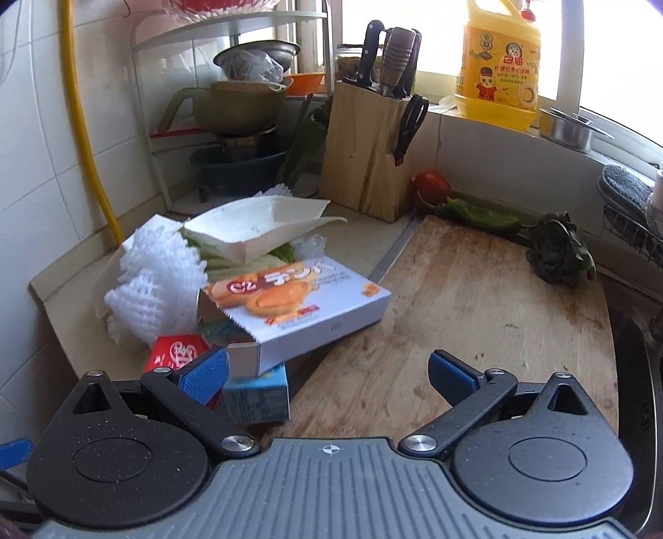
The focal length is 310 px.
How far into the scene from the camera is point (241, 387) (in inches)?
7.21

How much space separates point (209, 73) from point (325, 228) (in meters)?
0.427

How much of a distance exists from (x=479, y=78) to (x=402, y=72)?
134 millimetres

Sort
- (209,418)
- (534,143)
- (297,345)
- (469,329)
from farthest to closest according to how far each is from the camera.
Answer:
(534,143), (469,329), (297,345), (209,418)

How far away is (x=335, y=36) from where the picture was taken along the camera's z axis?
0.522 metres

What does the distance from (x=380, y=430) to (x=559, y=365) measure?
7.12 inches

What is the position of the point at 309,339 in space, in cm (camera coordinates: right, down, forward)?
(-1.4, 4.1, 21.4)

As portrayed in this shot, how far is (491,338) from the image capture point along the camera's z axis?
25.9cm

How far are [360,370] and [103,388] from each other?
20.0cm

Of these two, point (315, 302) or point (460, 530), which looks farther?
point (315, 302)

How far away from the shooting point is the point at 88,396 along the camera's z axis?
0.211 ft

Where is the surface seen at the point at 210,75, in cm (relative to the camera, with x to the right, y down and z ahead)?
(-24.6, -42.3, 51.2)

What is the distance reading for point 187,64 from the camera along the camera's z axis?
0.454 metres

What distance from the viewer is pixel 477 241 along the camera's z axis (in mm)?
385

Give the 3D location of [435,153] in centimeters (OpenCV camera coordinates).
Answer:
(17.8, -21.4, 47.6)

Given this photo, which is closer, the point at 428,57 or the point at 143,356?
the point at 143,356

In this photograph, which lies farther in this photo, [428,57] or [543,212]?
[428,57]

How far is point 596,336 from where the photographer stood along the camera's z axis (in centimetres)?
24.0

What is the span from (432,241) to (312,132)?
10.26 inches

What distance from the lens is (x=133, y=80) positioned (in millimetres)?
381

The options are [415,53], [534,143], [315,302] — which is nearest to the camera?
[315,302]

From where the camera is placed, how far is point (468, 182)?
1.539 feet

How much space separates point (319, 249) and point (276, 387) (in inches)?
7.66
